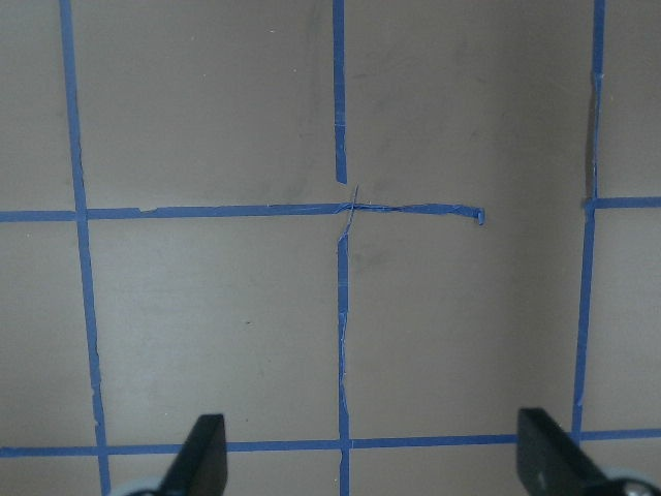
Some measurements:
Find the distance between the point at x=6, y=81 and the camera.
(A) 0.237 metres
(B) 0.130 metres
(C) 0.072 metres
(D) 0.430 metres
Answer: (D) 0.430 metres
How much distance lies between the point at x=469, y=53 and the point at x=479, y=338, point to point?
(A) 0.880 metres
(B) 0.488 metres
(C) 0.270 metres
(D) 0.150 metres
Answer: (C) 0.270 metres
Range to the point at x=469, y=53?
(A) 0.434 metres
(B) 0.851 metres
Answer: (A) 0.434 metres
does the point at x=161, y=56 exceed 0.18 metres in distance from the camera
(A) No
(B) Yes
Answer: (B) Yes
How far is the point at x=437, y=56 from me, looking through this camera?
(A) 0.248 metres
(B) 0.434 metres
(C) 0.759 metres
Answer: (B) 0.434 metres
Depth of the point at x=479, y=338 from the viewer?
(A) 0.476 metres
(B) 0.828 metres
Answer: (A) 0.476 metres
